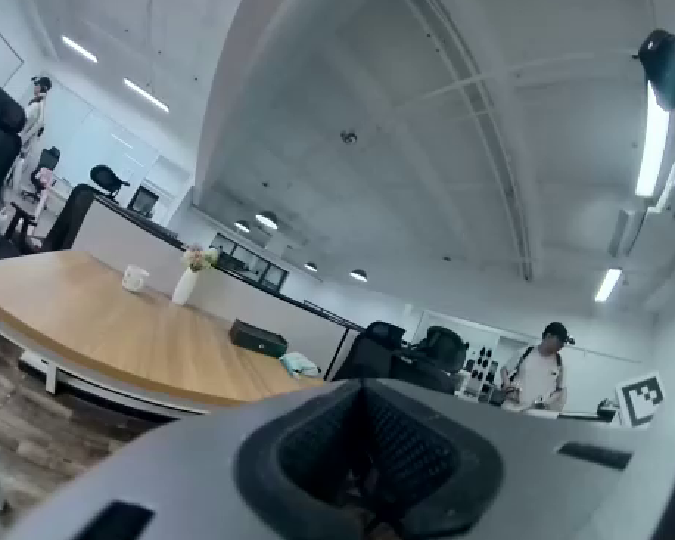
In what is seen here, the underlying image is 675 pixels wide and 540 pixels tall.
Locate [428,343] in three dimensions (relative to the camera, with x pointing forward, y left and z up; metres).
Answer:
(0.980, -0.431, -0.354)

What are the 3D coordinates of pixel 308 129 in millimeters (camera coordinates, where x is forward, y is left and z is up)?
(3237, 497, 2266)

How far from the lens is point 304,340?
151.3 centimetres

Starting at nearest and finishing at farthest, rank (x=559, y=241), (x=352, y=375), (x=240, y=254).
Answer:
(x=352, y=375)
(x=559, y=241)
(x=240, y=254)

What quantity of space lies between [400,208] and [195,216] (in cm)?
528.0

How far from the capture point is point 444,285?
17.078ft

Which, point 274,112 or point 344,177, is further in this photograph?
point 344,177

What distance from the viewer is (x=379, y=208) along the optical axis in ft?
14.44

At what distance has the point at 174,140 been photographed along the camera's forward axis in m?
4.05

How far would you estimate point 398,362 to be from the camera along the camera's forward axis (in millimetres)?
1070

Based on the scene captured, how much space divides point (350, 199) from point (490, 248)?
10.215ft

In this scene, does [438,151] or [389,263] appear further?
[389,263]

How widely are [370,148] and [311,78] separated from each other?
130.3cm

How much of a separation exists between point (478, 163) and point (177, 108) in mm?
5247

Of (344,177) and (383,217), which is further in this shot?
(383,217)

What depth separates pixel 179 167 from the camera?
431.7 cm

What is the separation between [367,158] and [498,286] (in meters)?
4.09

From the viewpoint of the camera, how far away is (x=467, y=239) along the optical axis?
4.04m

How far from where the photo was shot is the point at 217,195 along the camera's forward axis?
5.72 meters

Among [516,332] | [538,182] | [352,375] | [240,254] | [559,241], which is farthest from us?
[240,254]

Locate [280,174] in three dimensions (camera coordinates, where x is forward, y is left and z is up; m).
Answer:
(4.601, 1.259, 2.069)

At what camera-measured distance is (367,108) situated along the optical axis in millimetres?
2529

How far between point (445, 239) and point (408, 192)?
4.822 ft
